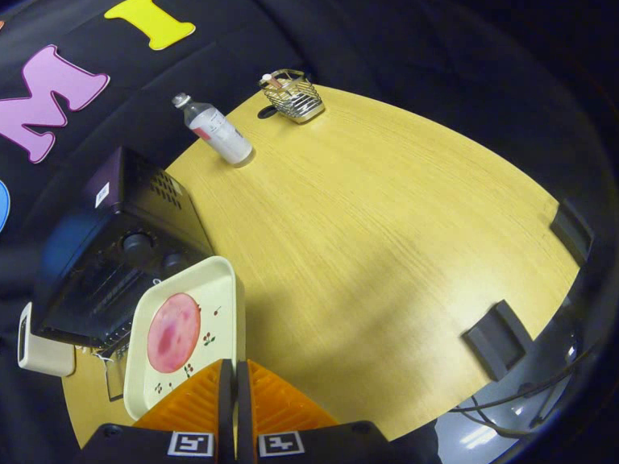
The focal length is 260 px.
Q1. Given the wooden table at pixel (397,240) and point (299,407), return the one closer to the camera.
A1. point (299,407)

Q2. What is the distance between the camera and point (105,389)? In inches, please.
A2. ~12.8 in

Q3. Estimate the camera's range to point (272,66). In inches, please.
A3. ~28.6 in

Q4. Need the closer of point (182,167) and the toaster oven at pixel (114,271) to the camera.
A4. the toaster oven at pixel (114,271)

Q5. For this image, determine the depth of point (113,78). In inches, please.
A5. ~17.9 in

